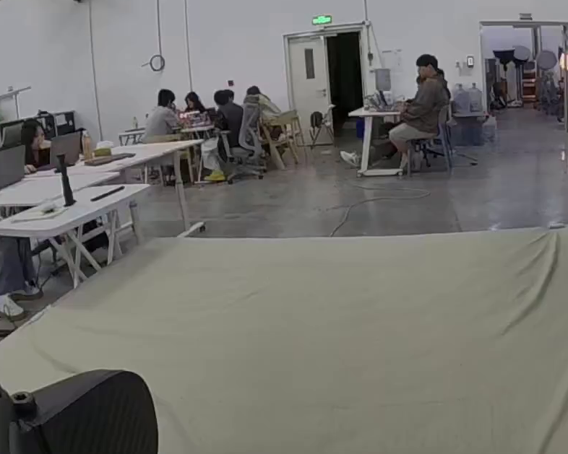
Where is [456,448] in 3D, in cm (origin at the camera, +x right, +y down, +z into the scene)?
(26.1, 37.9, 58.2)

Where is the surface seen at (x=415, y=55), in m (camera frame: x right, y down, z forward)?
(2.162, -2.936, 6.320)

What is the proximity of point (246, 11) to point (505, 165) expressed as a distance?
210.32 inches

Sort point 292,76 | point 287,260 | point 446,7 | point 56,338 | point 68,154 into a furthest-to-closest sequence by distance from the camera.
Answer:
point 292,76 > point 446,7 > point 68,154 > point 287,260 > point 56,338

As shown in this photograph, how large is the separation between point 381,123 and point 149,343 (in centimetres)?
423.0

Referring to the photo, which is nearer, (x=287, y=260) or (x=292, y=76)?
(x=287, y=260)

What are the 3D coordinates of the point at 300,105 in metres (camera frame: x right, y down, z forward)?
(0.250, -2.190, 7.223)

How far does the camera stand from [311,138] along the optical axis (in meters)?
7.34

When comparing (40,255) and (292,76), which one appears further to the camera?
(292,76)

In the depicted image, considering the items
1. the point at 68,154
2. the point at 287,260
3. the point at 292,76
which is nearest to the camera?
the point at 287,260

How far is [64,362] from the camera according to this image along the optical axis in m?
0.98

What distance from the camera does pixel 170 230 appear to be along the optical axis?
368.9 cm

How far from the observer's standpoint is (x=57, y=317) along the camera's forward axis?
47.97 inches

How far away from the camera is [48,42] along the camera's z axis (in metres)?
8.25

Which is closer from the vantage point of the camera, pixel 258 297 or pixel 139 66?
pixel 258 297

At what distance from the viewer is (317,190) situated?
4454mm

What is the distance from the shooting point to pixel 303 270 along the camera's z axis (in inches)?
53.93

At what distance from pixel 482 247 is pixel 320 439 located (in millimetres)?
925

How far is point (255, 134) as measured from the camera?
16.946 feet

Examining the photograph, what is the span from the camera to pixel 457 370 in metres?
0.76

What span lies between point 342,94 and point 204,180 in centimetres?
317.9

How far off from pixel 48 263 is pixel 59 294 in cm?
58.2

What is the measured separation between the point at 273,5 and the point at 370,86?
234.1 cm
